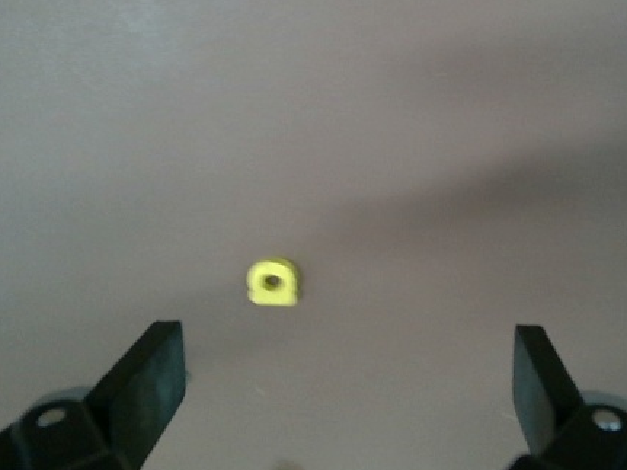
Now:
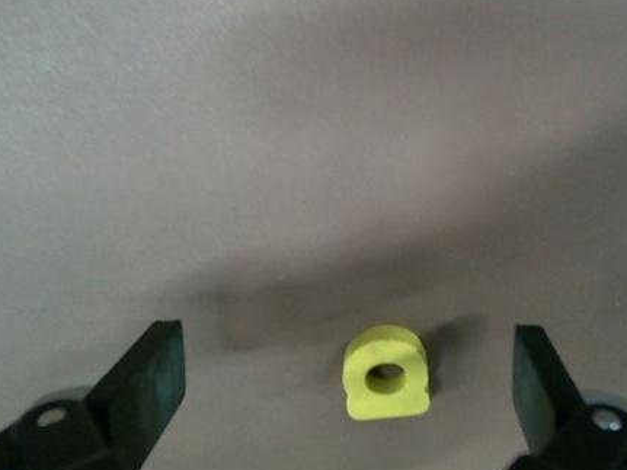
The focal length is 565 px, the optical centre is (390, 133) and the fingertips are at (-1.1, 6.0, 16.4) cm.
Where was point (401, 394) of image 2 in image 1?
[281, 293]
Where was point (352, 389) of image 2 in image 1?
[254, 286]
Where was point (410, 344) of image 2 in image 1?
[289, 267]
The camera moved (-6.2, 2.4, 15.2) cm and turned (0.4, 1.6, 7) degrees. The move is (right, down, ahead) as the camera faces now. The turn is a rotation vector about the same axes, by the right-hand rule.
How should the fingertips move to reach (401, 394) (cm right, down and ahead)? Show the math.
In image 1: (281, 293)
Lens distortion: small
With the camera's turn undone = (281, 293) rotated by (-0.4, -1.6, -7) degrees = (285, 311)
Shift in x = 285 − 401 = -116 px
Pixels from centre = 285 − 390 = -105 px
Depth = (focal length × move right − pixels from centre × move ahead) ÷ shift = (565 × (-6.2) − (-105) × 15.2) ÷ (-116) = (-3503 − (-1596)) ÷ (-116) = -1907 ÷ (-116) = 16.4 cm
Right of the camera = (x − centre x) × depth ÷ focal length = (401 − 390) × 16.4 ÷ 565 = 0.3 cm
Down from the camera = (y − centre y) × depth ÷ focal length = (394 − 133) × 16.4 ÷ 565 = 7.6 cm
Offset = (right, down, depth) − fingertips = (0.3, 7.6, 16.4) − (-1.1, 6.0, 16.4) = (1.4, 1.6, 0.0) cm
Between the fingers? maybe
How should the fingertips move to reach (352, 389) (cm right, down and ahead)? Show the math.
In image 1: (254, 286)
Lens distortion: small
With the camera's turn undone = (254, 286) rotated by (-0.4, -1.6, -7) degrees = (257, 308)
Shift in x = 257 − 352 = -95 px
Pixels from centre = 257 − 390 = -133 px
Depth = (focal length × move right − pixels from centre × move ahead) ÷ shift = (565 × (-6.2) − (-133) × 15.2) ÷ (-95) = (-3503 − (-2021.6)) ÷ (-95) = -1481.4 ÷ (-95) = 15.6 cm
Right of the camera = (x − centre x) × depth ÷ focal length = (352 − 390) × 15.6 ÷ 565 = -1.0 cm
Down from the camera = (y − centre y) × depth ÷ focal length = (389 − 133) × 15.6 ÷ 565 = 7.1 cm
Offset = (right, down, depth) − fingertips = (-1.0, 7.1, 15.6) − (-1.1, 6.0, 16.4) = (0.1, 1.1, -0.8) cm
Between the fingers? maybe
